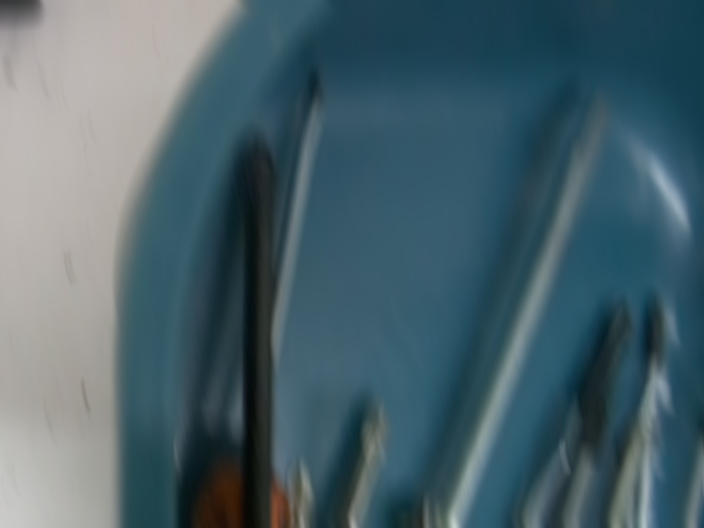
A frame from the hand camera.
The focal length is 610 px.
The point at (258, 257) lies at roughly 124 millimeters from the camera.
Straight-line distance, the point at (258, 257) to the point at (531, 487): 97 millimeters.
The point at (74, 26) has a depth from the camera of 182 millimeters.
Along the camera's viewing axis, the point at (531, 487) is 176 millimeters out.
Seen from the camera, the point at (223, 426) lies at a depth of 131 millimeters.
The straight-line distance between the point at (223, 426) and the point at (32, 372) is 69 millimeters.
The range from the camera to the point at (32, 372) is 160 millimeters.
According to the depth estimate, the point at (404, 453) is 162 millimeters from the camera.
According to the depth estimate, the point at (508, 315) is 169 millimeters from the camera.
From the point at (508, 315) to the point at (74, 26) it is 146 millimeters.
